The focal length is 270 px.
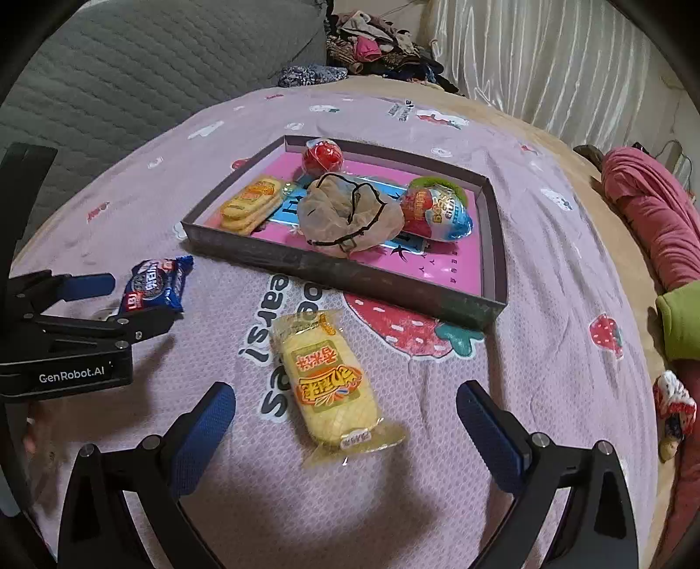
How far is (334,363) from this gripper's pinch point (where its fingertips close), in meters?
0.022

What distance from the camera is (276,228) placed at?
0.846ft

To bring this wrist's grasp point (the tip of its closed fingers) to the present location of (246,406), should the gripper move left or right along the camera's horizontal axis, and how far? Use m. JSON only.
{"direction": "left", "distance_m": 0.065}

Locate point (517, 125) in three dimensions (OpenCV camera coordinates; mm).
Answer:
(744, -790, 797)

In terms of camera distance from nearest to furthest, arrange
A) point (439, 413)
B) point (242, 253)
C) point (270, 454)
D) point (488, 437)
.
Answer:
point (488, 437)
point (270, 454)
point (439, 413)
point (242, 253)

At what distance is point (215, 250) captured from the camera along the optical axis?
0.235 m

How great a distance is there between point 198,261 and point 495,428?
267 millimetres

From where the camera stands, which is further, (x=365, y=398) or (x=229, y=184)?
(x=229, y=184)

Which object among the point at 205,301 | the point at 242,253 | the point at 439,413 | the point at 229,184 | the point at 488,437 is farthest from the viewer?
the point at 229,184

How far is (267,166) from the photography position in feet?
1.094

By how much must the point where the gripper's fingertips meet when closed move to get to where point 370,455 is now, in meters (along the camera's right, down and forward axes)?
(0.012, 0.049, 0.007)

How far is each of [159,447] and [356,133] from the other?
487 millimetres

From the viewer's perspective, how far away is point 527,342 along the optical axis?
188 millimetres

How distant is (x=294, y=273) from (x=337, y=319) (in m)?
0.061

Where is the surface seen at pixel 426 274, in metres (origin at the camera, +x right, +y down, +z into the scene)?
(0.070, -0.028, 0.229)

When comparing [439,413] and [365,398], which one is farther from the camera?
[439,413]

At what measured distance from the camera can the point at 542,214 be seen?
31.5 centimetres

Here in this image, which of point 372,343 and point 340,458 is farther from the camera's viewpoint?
point 372,343

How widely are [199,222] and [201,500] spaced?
0.254 meters

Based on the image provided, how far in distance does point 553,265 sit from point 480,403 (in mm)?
267

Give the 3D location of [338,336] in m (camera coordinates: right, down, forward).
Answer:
(-0.005, 0.018, 0.164)

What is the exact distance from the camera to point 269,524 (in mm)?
107

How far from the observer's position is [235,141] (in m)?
0.391

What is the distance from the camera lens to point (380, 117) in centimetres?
48.0

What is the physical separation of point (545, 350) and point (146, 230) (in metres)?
0.437

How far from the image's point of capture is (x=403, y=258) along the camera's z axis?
240mm

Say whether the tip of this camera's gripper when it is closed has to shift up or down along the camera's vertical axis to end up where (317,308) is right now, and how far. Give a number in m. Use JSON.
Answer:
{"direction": "up", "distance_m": 0.035}
